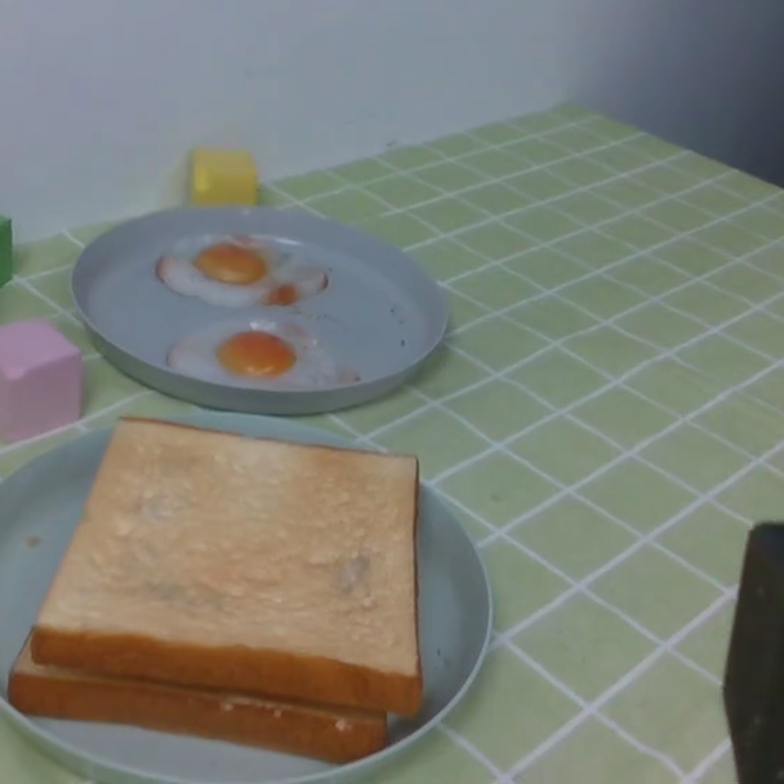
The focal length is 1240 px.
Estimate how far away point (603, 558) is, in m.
0.50
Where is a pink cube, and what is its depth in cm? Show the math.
Location: (24, 360)
Endpoints: (15, 322), (34, 435)
Size in the image = sqrt((34 - 15)^2 + (435 - 322)^2) = 115 px
Physical size: about 4.8 cm
Depth = focal length * physical size / size in the image = 1240 * 4.8 / 115 = 51.8 cm
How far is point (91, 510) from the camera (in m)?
0.41
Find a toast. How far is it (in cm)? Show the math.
Location: (239, 567)
Endpoints: (72, 539), (415, 587)
Size in the image = sqrt((415 - 72)^2 + (587 - 539)^2) = 346 px
Physical size: about 11.1 cm
Depth = focal length * physical size / size in the image = 1240 * 11.1 / 346 = 39.8 cm
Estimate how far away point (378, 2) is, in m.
0.79
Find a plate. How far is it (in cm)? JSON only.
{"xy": [18, 530], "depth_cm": 45.7}
